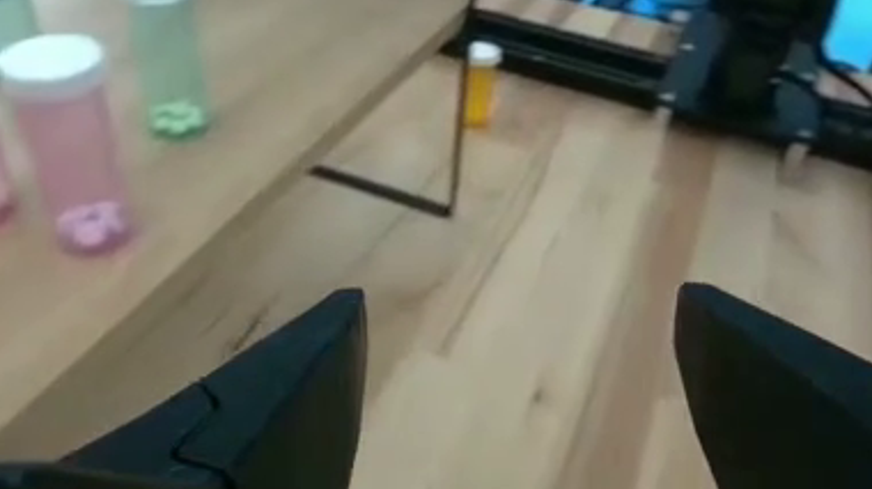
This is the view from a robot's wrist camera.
Quick check: width of the pink medicine bottle at [49, 67] in cm? Leave out the unit.
2
What distance separates the pink medicine bottle at [49, 67] from the camera in cm? Leave out the unit.
19
What's the span of the pink medicine bottle at [49, 67] along its longest direction in cm? Leave out the unit.
6
